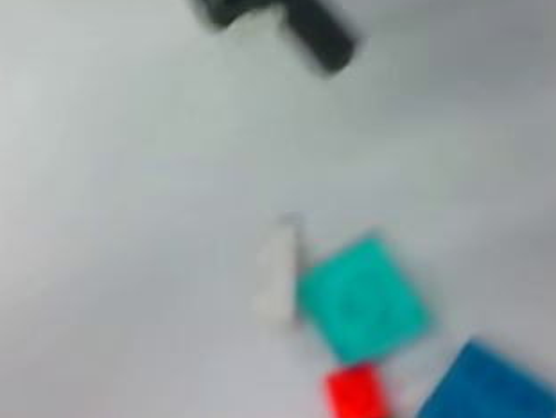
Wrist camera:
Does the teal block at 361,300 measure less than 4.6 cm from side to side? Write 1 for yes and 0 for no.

1

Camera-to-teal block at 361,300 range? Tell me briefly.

The teal block at 361,300 sits 33.9 cm from the camera.

